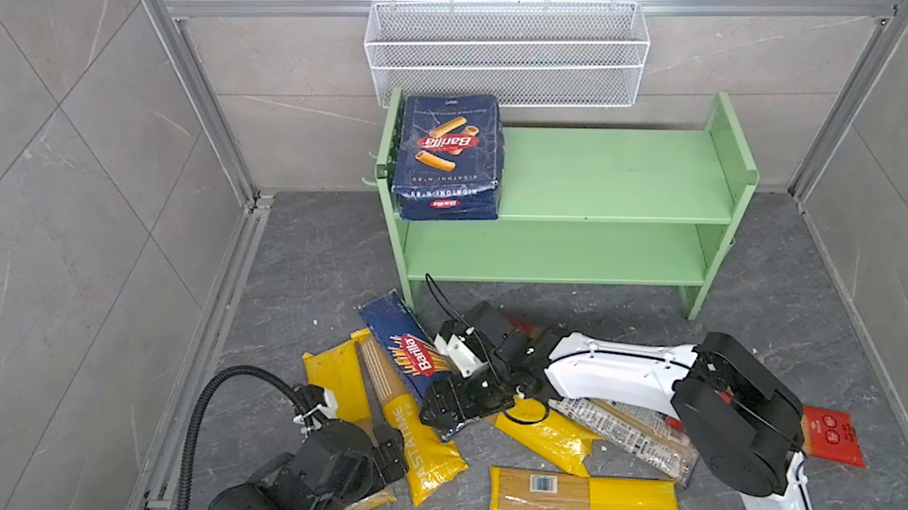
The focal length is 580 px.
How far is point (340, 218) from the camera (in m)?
1.194
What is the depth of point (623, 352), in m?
0.614
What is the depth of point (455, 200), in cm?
76.7
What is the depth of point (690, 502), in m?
0.835
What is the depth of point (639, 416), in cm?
87.7
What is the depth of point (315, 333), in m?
1.017
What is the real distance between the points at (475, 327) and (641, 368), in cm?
23.5
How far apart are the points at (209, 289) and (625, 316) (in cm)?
80.3
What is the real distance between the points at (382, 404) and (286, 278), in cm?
34.0
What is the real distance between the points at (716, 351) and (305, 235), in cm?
86.0
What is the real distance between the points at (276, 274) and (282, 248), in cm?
6.4
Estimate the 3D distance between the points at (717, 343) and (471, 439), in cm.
47.5
